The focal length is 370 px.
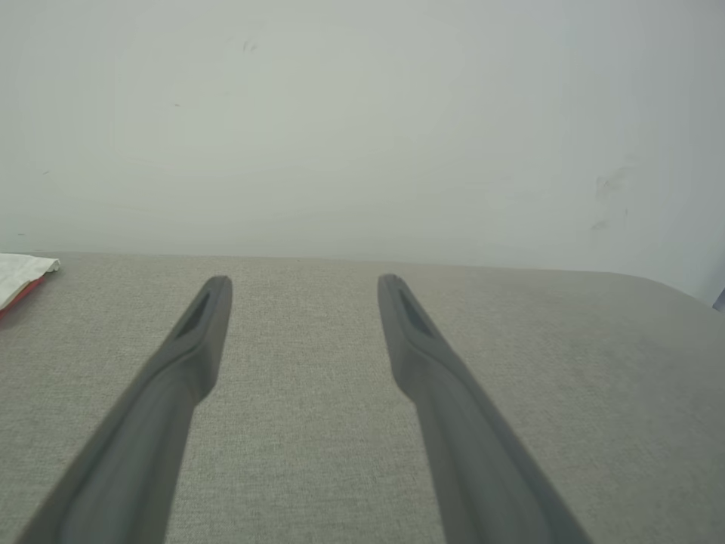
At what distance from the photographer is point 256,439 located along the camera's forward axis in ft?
0.751

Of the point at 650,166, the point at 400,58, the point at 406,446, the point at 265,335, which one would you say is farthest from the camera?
the point at 650,166

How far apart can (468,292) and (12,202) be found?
2.309 ft

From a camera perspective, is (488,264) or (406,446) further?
(488,264)

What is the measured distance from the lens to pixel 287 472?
0.707ft

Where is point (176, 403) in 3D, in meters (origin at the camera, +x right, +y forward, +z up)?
(-0.036, 0.068, -0.026)

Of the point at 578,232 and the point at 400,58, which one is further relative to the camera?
the point at 578,232

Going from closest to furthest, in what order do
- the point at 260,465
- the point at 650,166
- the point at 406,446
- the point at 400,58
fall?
the point at 260,465 → the point at 406,446 → the point at 400,58 → the point at 650,166

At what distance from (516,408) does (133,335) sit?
31.2cm

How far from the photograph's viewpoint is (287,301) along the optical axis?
14.77 inches

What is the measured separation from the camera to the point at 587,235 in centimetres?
83.6

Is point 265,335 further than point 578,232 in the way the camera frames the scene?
No

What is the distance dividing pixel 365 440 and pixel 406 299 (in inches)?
7.31

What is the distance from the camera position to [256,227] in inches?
25.09

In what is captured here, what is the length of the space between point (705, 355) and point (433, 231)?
0.420 m

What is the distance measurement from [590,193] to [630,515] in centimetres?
69.4

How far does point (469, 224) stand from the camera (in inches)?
29.41

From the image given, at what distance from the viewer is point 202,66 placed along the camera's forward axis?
50.3 cm

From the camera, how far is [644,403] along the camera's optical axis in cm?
33.4

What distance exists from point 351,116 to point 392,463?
51.8cm

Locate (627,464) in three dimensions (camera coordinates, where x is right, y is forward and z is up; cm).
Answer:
(18.4, 27.4, -13.4)

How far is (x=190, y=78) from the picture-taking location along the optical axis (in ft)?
1.656

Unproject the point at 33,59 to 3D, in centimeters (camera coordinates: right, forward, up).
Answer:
(-45.9, 43.8, 29.9)
